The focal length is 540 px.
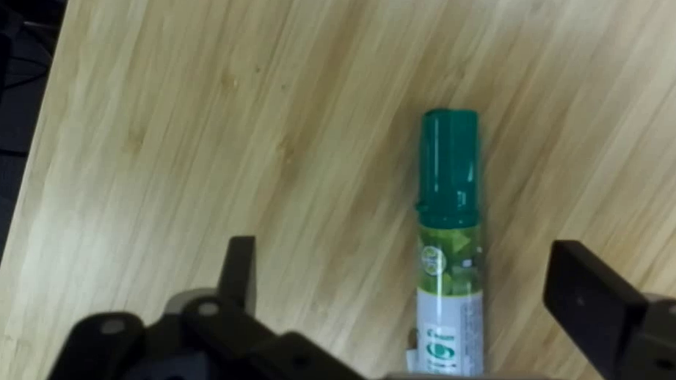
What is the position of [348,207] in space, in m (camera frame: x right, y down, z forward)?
(0.003, 0.006, 0.185)

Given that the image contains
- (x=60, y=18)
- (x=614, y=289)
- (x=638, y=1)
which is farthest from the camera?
(x=60, y=18)

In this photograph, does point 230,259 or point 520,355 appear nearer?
point 230,259

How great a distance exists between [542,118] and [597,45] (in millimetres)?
25

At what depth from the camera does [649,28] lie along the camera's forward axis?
16.2cm

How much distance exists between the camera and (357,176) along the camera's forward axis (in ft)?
0.598

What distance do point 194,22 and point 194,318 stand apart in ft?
0.361

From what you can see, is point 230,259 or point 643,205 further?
point 643,205

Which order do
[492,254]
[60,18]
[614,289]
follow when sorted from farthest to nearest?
[60,18] > [492,254] > [614,289]

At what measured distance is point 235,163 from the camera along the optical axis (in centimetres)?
18.7

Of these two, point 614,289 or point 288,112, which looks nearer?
point 614,289

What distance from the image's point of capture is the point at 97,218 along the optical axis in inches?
7.90

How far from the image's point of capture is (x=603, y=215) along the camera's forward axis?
0.573 ft

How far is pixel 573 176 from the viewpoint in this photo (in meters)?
0.173

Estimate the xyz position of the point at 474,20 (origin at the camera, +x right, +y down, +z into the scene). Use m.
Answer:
(0.041, -0.052, 0.167)

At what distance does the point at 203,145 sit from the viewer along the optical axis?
188 millimetres

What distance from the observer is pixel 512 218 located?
178mm

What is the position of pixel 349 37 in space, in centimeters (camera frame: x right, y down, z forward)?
(0.4, -4.9, 17.3)

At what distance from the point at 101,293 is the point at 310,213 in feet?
0.301

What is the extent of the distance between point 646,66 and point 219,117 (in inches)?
5.24

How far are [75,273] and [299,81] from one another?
0.119 m

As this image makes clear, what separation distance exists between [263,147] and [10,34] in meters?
0.254

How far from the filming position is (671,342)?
102 mm
